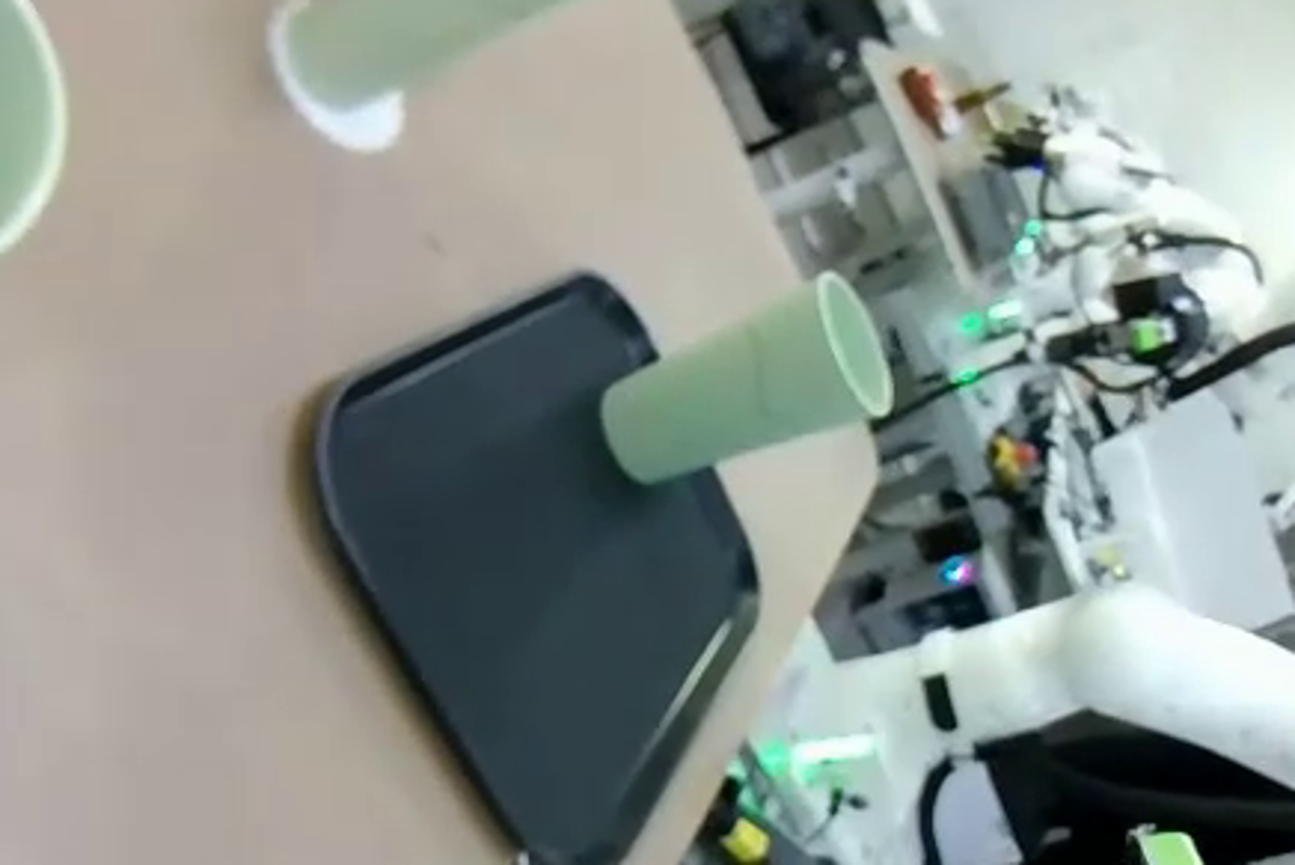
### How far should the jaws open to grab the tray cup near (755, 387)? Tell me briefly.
roughly 2.8 in

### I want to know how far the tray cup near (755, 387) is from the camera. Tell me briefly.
Looks like 23.7 in.

